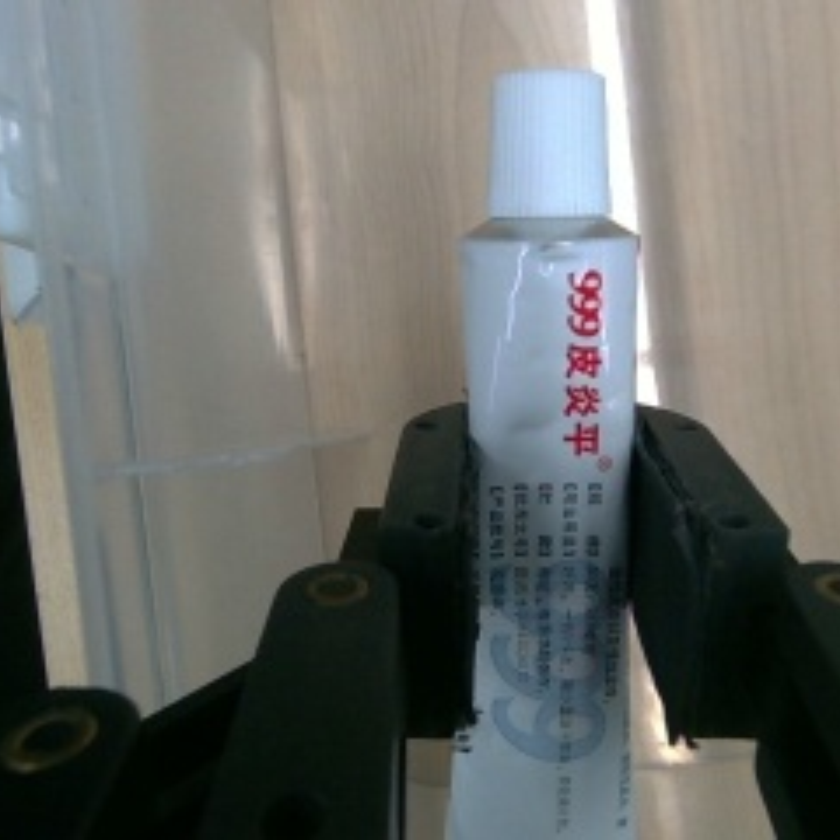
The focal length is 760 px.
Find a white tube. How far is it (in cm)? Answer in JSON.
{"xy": [540, 778], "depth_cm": 9.1}
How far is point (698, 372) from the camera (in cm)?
19.0
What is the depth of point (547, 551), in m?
0.088
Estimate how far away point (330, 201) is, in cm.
18.9
